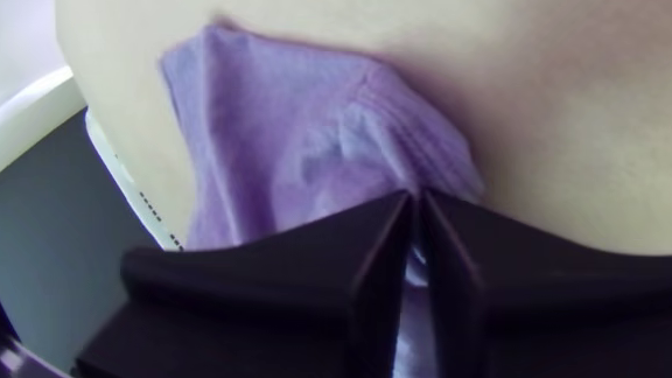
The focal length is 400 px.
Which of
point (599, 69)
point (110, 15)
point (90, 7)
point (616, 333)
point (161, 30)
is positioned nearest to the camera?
point (616, 333)

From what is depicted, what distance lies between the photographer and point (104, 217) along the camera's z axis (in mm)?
1486

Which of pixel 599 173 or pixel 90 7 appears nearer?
pixel 599 173

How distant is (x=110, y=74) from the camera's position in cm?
37.5

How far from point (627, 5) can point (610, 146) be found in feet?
0.133

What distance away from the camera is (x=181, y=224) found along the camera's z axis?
58.9 cm

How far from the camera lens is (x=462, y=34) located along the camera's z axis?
97mm

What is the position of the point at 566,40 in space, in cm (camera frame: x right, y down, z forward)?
(5.4, -3.4, 7.9)

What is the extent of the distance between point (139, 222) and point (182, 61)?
1.596 metres

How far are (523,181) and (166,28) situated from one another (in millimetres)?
209

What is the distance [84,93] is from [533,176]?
72.9 centimetres

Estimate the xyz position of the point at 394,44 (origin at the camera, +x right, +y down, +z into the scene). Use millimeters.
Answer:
(17, -43, 114)

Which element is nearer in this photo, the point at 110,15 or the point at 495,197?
the point at 495,197

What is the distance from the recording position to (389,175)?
11.9 cm

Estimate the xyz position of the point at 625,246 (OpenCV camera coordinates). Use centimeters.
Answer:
(9.4, 2.5, 10.8)

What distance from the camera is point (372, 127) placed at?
11.5 centimetres

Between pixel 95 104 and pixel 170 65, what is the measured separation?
18.49 inches

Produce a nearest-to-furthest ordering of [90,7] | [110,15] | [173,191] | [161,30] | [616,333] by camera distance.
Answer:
1. [616,333]
2. [161,30]
3. [110,15]
4. [90,7]
5. [173,191]

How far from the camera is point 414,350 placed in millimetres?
131

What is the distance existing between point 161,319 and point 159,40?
0.757 feet

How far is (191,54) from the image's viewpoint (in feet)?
0.636

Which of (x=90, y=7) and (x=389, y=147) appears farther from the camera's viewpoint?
(x=90, y=7)

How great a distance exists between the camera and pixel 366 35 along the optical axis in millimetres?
118
